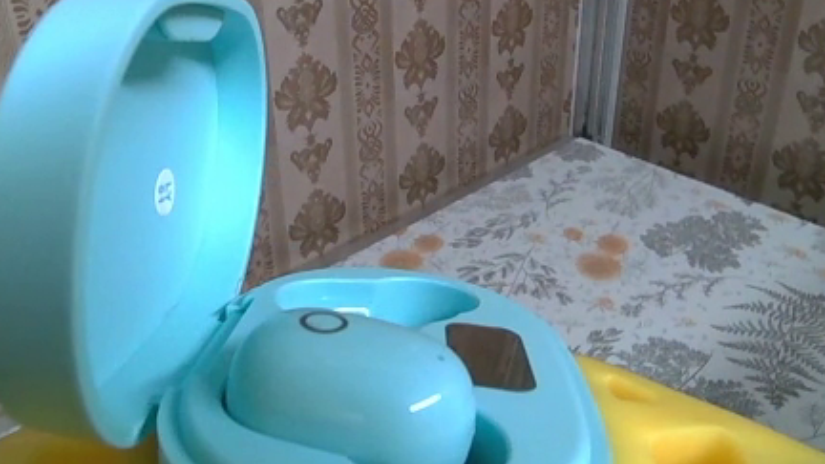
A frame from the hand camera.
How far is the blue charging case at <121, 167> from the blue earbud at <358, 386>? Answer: 32 millimeters
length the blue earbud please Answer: 20 millimeters
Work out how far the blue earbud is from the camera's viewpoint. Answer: 56 millimeters
